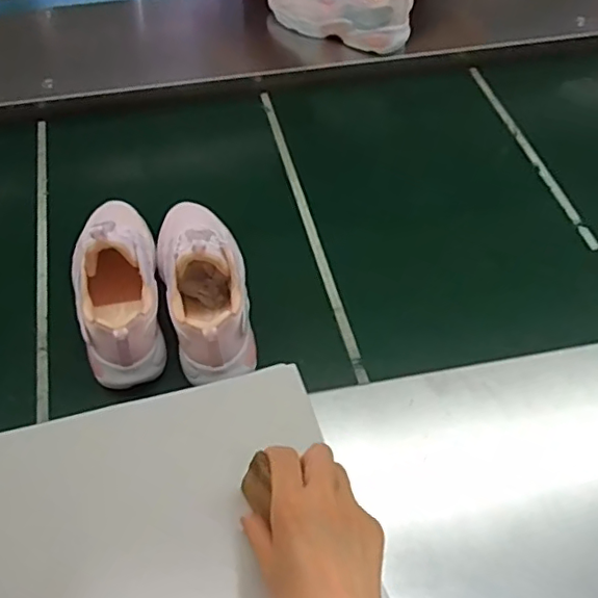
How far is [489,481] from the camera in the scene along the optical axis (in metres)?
0.529

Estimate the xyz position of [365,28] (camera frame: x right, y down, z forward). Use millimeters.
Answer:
(86, -371, 857)

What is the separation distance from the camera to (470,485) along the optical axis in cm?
52.4

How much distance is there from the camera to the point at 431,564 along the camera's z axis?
0.479m

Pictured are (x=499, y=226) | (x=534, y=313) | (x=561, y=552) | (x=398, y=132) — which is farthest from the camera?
(x=398, y=132)

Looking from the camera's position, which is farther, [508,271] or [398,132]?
[398,132]

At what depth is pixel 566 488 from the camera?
1.749ft

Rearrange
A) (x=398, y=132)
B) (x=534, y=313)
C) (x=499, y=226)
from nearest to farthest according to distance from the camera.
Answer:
(x=534, y=313)
(x=499, y=226)
(x=398, y=132)

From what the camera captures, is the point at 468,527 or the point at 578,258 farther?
the point at 578,258

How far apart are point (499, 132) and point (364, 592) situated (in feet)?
2.209

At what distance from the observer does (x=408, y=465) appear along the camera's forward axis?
52.6cm

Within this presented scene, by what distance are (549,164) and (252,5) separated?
2.040 ft

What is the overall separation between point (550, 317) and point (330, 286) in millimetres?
238

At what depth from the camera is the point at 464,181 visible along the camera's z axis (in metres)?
0.805

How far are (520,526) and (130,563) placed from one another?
31.6 cm

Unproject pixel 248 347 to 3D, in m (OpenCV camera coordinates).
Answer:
(-0.051, 0.048, 0.569)

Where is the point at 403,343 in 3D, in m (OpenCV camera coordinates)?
(0.105, 0.048, 0.641)

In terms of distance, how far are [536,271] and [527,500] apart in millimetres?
290

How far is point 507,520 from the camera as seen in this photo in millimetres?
510

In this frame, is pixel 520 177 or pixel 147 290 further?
pixel 520 177

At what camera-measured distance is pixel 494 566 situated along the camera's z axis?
0.486m

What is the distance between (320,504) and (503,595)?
0.214 metres

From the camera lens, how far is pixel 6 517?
16.17 inches
